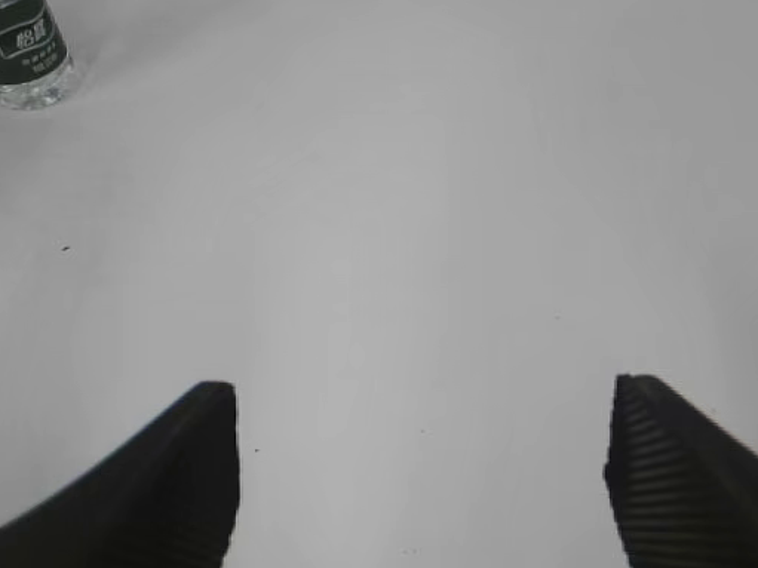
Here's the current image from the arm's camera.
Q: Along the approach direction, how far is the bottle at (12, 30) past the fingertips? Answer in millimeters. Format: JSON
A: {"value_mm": 369}
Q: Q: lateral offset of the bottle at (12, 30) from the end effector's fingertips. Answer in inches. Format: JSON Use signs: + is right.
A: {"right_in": -9.5}
